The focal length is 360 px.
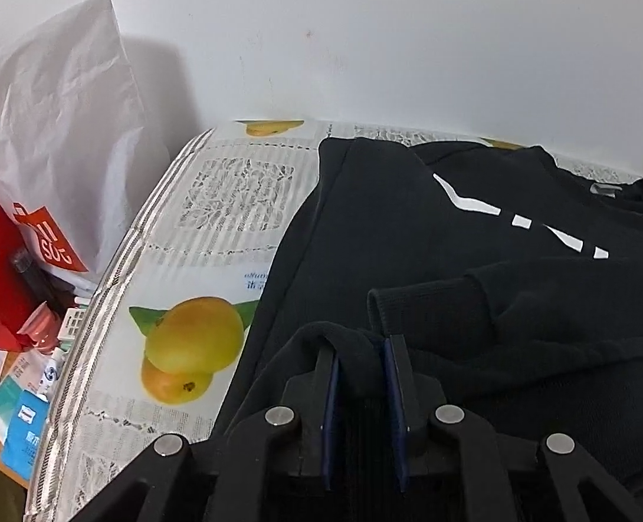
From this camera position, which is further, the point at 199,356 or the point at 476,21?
the point at 476,21

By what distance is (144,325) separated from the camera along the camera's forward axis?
18.7cm

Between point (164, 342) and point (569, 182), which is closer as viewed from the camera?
point (164, 342)

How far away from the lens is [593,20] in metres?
0.224

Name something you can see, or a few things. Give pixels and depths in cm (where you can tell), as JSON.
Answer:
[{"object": "black sweatshirt", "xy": [515, 268], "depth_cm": 17.4}, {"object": "white shopping bag", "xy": [62, 121]}, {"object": "fruit-printed bedcover", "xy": [225, 197], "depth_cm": 26.3}, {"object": "cuffed sleeve", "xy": [433, 300], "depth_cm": 15.6}]

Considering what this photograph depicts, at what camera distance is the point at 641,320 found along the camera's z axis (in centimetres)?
16.5

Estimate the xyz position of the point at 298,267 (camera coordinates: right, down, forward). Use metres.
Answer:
(-0.012, 0.004, 0.190)

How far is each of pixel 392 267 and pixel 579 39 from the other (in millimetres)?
317

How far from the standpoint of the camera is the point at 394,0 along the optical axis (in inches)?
10.18

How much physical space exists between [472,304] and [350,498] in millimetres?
101

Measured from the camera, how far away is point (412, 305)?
0.154 m

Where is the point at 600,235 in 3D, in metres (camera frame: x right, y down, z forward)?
(0.213, -0.019, 0.219)

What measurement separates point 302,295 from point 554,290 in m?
0.135

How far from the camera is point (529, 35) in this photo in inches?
10.08

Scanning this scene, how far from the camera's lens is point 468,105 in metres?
0.321

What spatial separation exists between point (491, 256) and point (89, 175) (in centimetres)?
34.8

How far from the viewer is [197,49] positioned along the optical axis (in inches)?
12.08
